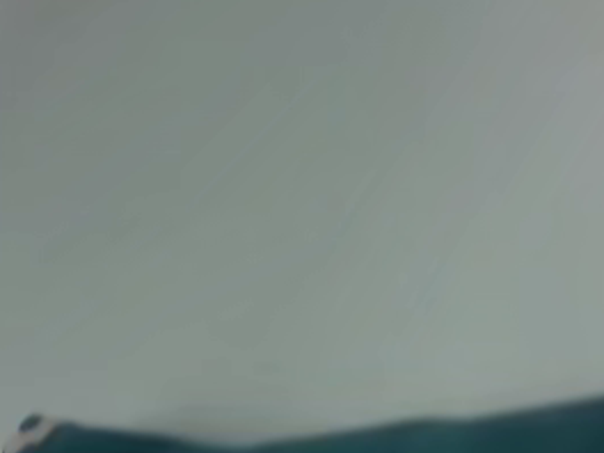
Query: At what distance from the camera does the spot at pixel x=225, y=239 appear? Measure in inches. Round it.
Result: 18 inches
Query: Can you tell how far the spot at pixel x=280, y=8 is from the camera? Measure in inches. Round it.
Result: 22 inches
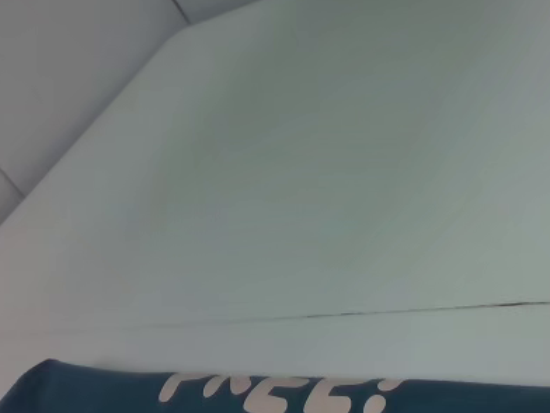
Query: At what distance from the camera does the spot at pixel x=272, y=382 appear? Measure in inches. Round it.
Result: 20 inches
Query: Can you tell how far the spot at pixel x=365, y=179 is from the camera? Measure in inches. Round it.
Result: 25 inches
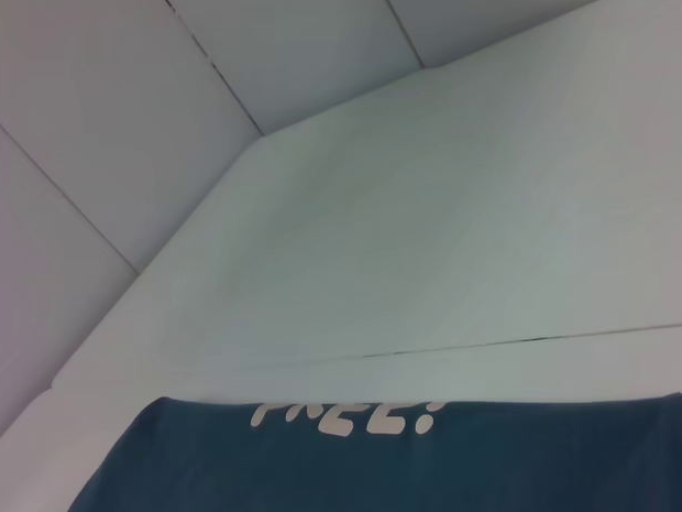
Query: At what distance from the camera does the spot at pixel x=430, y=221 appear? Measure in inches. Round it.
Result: 25 inches
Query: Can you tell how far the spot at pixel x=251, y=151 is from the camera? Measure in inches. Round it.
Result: 48 inches
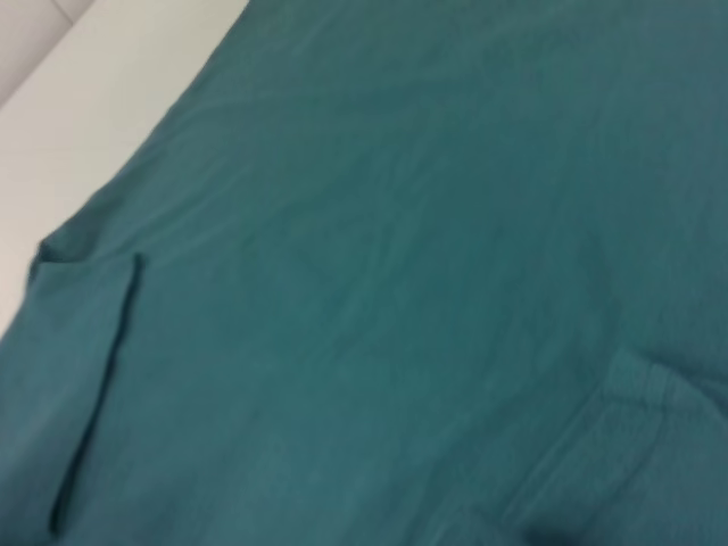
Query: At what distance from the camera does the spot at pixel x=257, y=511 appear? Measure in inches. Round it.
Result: 12 inches
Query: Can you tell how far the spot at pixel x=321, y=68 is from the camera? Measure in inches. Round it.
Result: 20 inches
